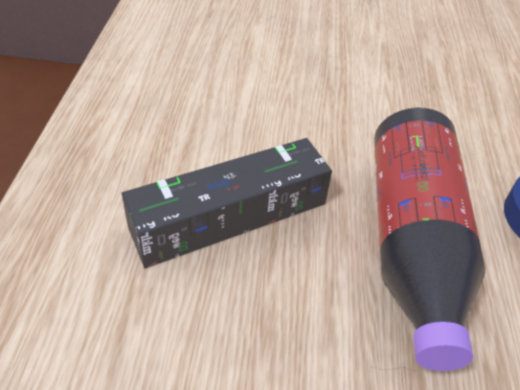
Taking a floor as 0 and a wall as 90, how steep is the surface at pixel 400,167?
42°
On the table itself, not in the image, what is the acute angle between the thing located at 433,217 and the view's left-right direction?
84°
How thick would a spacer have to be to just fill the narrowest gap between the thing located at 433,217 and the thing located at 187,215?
3.2cm
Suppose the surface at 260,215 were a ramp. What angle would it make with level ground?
90°
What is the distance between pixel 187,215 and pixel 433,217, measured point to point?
14.8cm
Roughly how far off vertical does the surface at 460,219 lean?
69°
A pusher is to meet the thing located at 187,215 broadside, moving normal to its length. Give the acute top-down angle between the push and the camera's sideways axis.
61°
